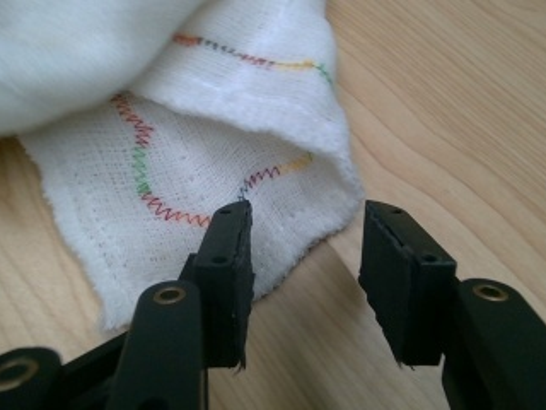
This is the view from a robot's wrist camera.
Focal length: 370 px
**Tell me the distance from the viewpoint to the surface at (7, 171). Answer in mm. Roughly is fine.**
118 mm.

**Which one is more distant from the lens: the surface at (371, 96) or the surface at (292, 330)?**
The surface at (371, 96).

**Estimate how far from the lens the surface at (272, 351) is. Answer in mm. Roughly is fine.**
104 mm.

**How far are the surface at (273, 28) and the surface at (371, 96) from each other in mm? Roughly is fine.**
45 mm.

